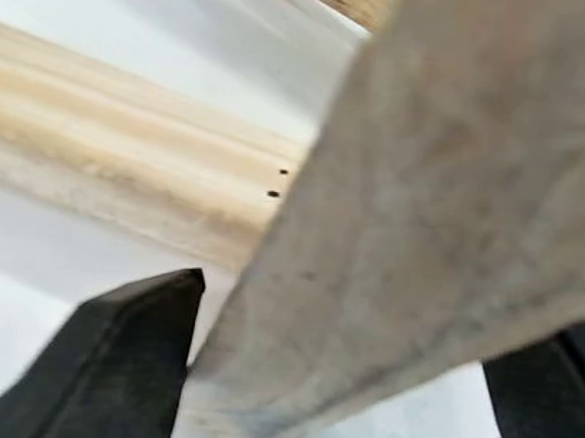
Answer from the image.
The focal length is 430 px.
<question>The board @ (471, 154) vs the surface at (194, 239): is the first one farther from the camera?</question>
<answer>No.</answer>
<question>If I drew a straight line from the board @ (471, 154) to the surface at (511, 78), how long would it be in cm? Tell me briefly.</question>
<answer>Close to 0.8 centimeters.</answer>
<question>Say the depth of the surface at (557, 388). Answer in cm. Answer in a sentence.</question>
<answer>Its depth is about 5.9 centimeters.</answer>
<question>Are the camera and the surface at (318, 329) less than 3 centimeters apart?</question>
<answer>No.</answer>
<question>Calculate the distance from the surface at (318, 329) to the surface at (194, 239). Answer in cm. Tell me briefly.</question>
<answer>About 4.1 centimeters apart.</answer>
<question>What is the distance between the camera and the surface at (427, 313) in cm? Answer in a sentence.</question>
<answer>The camera is 5.7 centimeters from the surface at (427, 313).</answer>
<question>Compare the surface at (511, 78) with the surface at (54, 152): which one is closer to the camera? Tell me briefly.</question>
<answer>Going with the surface at (511, 78).</answer>
